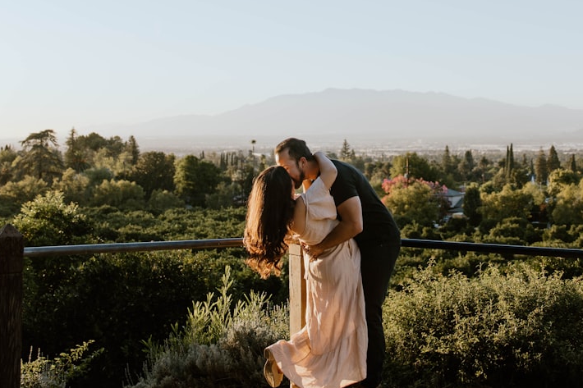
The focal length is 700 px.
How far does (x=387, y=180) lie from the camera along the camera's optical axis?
4560 centimetres

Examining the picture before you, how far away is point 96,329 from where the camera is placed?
25.5 feet

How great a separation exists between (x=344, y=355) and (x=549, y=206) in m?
46.5

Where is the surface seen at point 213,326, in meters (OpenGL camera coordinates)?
(-0.56, -0.94, -5.06)

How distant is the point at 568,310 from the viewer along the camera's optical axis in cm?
488

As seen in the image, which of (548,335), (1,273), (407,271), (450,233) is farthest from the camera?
(450,233)

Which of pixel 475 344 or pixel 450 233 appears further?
pixel 450 233

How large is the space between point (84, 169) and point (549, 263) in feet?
196

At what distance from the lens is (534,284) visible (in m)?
4.89

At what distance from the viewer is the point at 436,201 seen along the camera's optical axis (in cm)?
4694

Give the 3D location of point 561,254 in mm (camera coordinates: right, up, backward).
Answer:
(1341, -302, -3472)

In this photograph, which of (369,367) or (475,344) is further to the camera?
(475,344)

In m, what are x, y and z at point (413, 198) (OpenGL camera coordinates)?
(7.42, -0.25, -42.72)

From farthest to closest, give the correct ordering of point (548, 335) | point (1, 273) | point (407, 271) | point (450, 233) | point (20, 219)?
point (450, 233)
point (20, 219)
point (407, 271)
point (548, 335)
point (1, 273)

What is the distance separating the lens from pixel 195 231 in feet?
87.6

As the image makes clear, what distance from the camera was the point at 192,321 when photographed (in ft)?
16.6

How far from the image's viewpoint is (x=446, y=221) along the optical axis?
1714 inches

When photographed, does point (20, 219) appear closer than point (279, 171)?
No

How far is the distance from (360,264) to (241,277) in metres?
10.5

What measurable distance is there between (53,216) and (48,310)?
8.51 meters

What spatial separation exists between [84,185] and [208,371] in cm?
4992

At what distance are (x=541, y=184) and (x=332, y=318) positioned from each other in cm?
7665

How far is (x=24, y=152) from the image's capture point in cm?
6407
